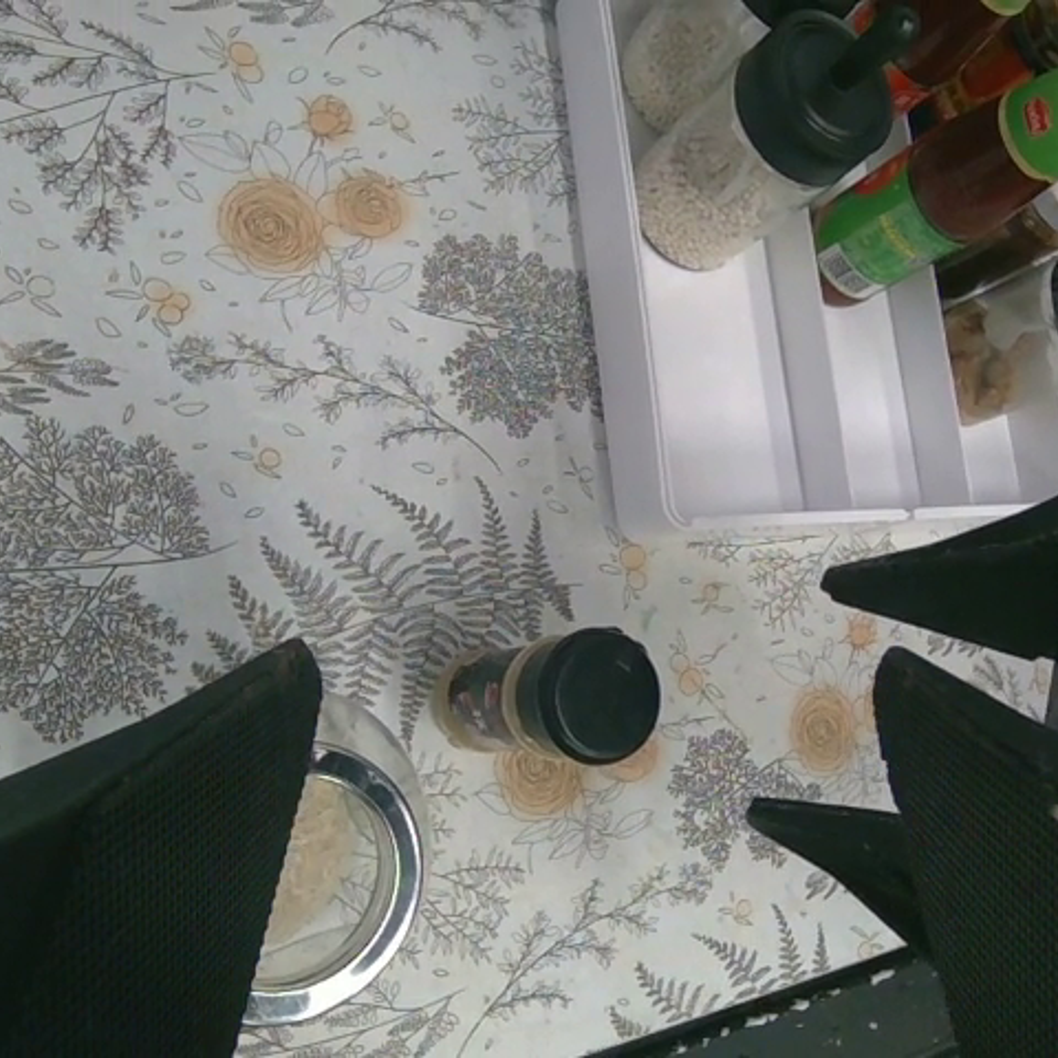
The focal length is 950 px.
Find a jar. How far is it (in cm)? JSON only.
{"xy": [558, 695], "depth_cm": 27.6}
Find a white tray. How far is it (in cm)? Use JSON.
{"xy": [781, 413], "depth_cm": 46.7}
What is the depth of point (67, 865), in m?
0.08
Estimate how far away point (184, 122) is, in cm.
35.6
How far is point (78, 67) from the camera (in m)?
0.34
